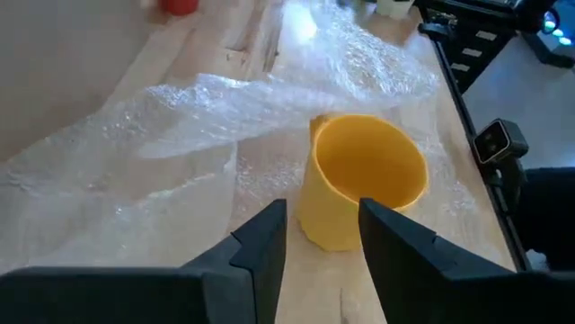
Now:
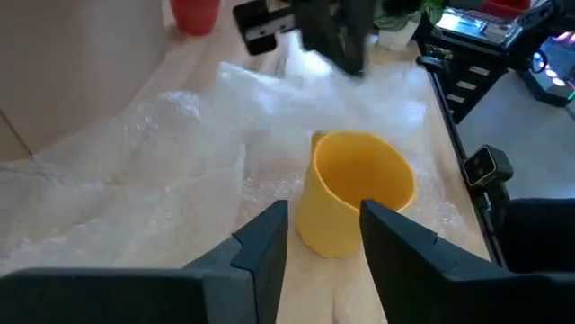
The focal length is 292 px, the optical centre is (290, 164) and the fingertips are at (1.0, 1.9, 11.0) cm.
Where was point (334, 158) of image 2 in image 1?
[336, 147]
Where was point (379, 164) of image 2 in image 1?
[386, 150]
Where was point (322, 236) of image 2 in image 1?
[325, 230]
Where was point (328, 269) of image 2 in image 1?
[333, 264]
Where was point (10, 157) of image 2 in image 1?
out of view
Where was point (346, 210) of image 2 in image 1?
[348, 204]
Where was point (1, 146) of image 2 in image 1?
out of view
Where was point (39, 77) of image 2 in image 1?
out of view
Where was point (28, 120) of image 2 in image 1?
out of view
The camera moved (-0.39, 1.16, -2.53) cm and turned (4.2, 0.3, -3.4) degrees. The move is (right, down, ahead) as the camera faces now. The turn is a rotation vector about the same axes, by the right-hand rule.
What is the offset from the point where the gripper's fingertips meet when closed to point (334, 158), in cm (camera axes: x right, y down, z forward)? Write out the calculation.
In image 1: (336, 147)
Lens distortion: small
Corrected for the turn = (336, 147) rotated by (-4.2, -0.3, 3.4) degrees = (335, 171)
Shift in y = 171 - 158 = 13 px
Pixels from centre = 171 - 164 = 7 px
Depth = (focal length · move down - pixels from centre · move ahead) / shift = (292 · 1.16 - 7 · (-2.53)) / 13 = (338.72 - (-17.71)) / 13 = 356.43 / 13 = 27.4 cm
Right of the camera = (x - centre x) · depth / focal length = (334 - 290) · 27.4 / 292 = 4.1 cm
Down from the camera = (y - centre y) · depth / focal length = (158 - 164) · 27.4 / 292 = -0.6 cm
From the fingertips = (right, down, depth) - fingertips = (4.1, -0.6, 27.4) - (1.0, 1.9, 11.0) = (3.1, -2.5, 16.4) cm
Would the fingertips close on that exact spot? no
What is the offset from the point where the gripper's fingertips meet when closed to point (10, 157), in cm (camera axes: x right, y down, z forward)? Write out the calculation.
In image 1: out of view, so can't triangulate
Depth ≈ 22.0 cm
Right of the camera ≈ -21.4 cm
Down from the camera ≈ -0.5 cm
From the fingertips = (right, down, depth) - fingertips = (-21.4, -0.5, 22.0) - (1.0, 1.9, 11.0) = (-22.4, -2.4, 11.0) cm
Would the fingertips close on that exact spot? no
